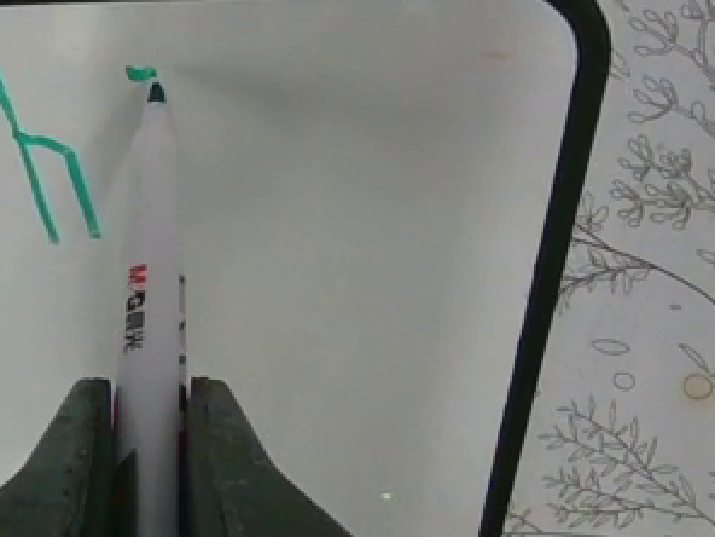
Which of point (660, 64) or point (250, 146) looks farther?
point (660, 64)

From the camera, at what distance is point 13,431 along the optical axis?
9.59 inches

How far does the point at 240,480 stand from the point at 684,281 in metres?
0.275

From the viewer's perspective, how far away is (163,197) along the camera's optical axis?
16.9cm

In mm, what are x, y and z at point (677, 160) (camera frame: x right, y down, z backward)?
(101, -35, -364)

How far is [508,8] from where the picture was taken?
0.633 feet

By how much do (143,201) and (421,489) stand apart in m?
0.132

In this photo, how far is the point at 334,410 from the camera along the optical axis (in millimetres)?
249

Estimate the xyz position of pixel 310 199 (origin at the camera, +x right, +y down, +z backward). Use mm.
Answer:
(-10, -14, -212)

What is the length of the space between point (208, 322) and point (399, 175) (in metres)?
0.053

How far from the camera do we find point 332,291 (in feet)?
0.746

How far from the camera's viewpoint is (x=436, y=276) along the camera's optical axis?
8.97 inches

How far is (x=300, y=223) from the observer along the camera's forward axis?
216 mm

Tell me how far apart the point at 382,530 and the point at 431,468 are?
0.085ft

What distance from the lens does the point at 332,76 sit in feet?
0.643

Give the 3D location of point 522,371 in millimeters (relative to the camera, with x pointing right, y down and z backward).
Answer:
(36, 23, -246)

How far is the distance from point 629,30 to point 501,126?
181 mm

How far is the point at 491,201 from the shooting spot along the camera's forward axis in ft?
0.713

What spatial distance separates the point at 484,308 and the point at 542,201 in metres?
0.028
